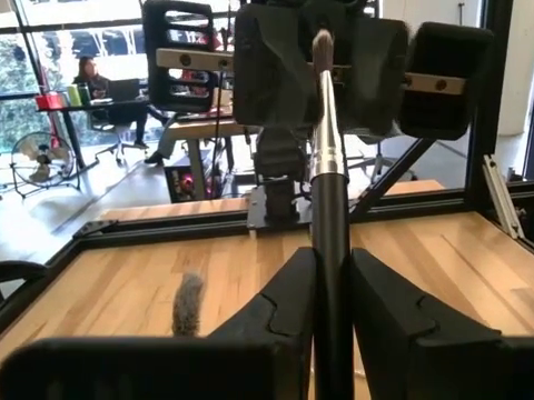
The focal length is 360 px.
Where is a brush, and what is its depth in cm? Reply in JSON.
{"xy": [188, 296], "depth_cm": 26.9}
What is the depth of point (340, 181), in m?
0.110
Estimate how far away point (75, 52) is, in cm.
354.5
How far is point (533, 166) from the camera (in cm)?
278.3
